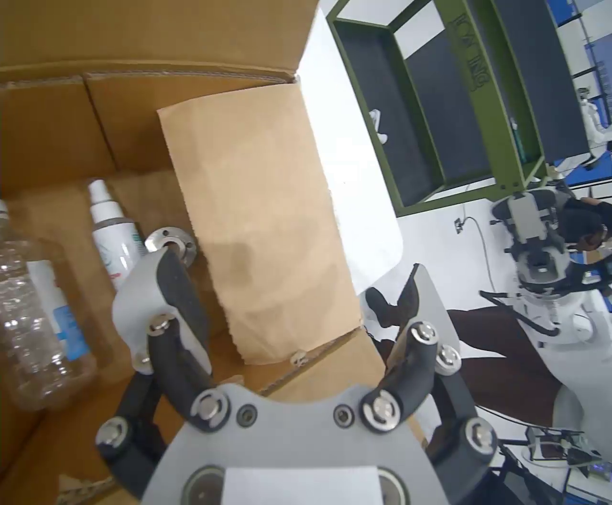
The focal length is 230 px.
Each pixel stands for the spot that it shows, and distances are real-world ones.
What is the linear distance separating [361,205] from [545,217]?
28.0cm

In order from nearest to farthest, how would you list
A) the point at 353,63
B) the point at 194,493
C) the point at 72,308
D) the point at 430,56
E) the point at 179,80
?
the point at 194,493, the point at 179,80, the point at 72,308, the point at 353,63, the point at 430,56

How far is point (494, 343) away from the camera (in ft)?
2.555

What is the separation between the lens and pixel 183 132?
165 mm

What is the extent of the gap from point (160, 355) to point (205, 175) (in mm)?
132

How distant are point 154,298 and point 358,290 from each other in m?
0.404

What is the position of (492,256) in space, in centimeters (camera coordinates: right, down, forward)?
(193.5, 2.1, 218.9)

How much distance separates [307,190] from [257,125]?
0.065 metres

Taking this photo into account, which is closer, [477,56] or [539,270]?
[539,270]

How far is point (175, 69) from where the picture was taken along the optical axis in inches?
5.81

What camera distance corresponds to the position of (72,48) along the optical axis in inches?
4.18

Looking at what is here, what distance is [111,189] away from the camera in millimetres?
246

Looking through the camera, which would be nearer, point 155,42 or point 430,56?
point 155,42

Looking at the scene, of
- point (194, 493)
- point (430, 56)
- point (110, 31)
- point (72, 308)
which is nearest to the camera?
point (194, 493)

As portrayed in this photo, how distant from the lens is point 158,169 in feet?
0.888

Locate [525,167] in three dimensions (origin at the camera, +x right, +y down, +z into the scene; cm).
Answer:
(65.9, -25.1, 61.4)

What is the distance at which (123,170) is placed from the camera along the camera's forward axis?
0.810 ft

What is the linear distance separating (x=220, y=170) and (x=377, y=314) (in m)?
1.208

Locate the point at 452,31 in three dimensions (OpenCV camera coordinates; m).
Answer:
(0.351, -0.506, 0.466)

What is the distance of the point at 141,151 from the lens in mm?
223

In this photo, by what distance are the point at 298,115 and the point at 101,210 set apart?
21.7 cm

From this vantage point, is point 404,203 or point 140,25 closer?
point 140,25

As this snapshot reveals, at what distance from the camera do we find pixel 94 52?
114 millimetres
